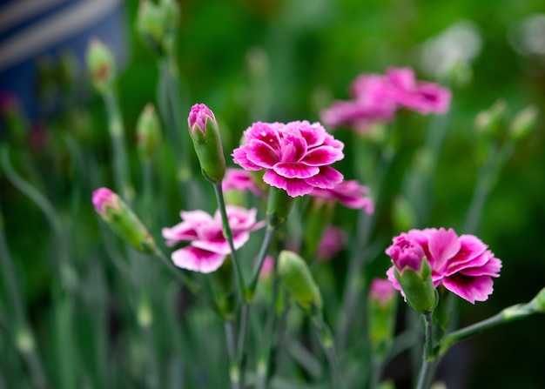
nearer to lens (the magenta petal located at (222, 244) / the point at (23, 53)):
the magenta petal located at (222, 244)
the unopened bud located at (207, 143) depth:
37 cm
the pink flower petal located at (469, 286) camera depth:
35 cm
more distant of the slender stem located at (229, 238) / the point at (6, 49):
the point at (6, 49)
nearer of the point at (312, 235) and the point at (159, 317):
the point at (312, 235)
